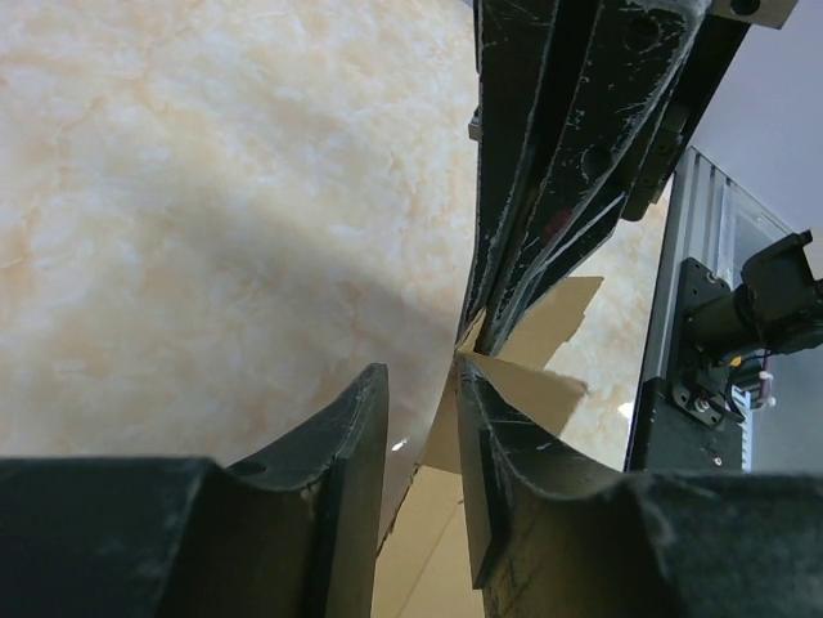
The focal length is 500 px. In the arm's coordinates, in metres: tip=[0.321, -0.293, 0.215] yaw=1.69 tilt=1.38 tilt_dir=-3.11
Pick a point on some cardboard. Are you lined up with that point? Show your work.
Cardboard: at (534, 386)
Spot straight below the gripper: (295, 477)
Gap right in the picture ≈ 0.037 m
Gap up in the picture ≈ 0.001 m
Picture right, in the arm's axes = (cos(yaw), sin(yaw)) = (cos(1.69), sin(1.69)) = (-0.119, 0.993)
Picture up, in the arm's axes = (-sin(yaw), cos(yaw)) = (-0.993, -0.119)
Move = gap right * picture right + gap up * picture up = 0.037 * (-0.119, 0.993) + 0.001 * (-0.993, -0.119) = (-0.005, 0.037) m
Target = tip + move = (0.321, -0.293) + (-0.005, 0.037) = (0.316, -0.256) m
Length of the move = sqrt((-0.005)^2 + 0.037^2) = 0.037 m
Lined up (within 0.02 m)? 0.037 >= 0.02, so no
